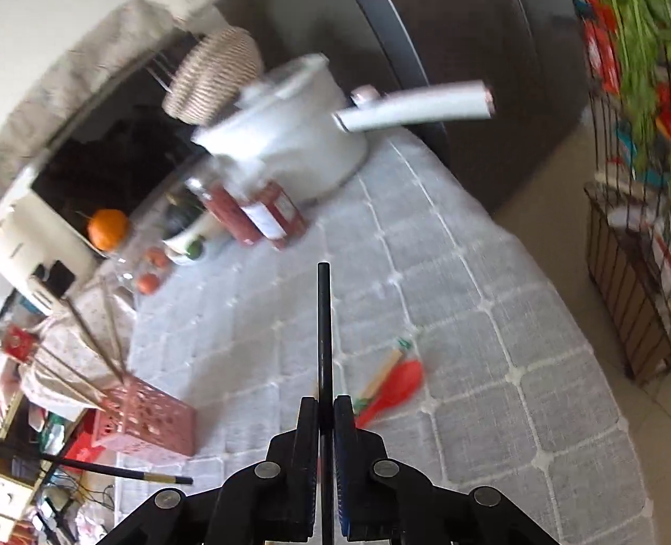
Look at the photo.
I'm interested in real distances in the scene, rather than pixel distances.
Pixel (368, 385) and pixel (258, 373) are 130 millimeters apart.
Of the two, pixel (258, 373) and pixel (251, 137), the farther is pixel (251, 137).
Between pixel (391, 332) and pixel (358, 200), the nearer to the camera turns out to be pixel (391, 332).
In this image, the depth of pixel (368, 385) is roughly 267 millimeters.
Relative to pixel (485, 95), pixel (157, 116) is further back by 227 millimeters.
